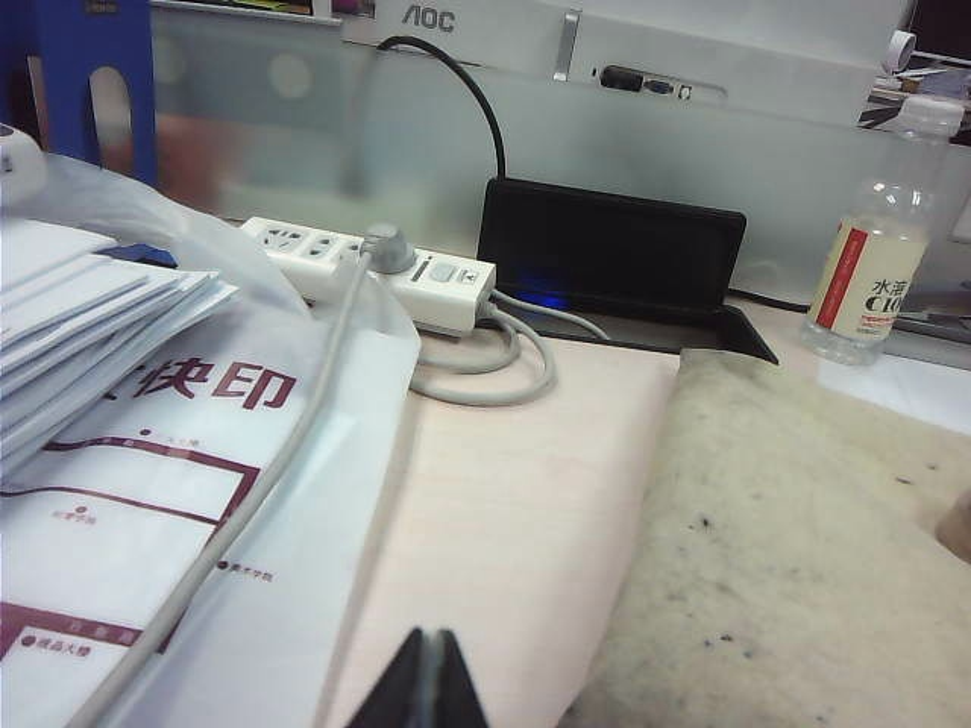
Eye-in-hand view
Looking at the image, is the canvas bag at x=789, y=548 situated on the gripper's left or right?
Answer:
Going by the photo, right.
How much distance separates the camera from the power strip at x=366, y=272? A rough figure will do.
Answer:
It's roughly 474 millimetres from the lens.
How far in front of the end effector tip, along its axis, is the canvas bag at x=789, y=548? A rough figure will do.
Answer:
Estimated 152 millimetres.
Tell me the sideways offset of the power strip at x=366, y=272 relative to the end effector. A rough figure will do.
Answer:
Should be 86 millimetres left.
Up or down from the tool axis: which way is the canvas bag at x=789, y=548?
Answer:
Move down.
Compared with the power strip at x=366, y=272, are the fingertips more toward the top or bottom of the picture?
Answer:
The fingertips are closer to the bottom edge than the power strip at x=366, y=272.
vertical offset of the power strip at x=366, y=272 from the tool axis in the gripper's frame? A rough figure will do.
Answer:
Shift 94 millimetres down.
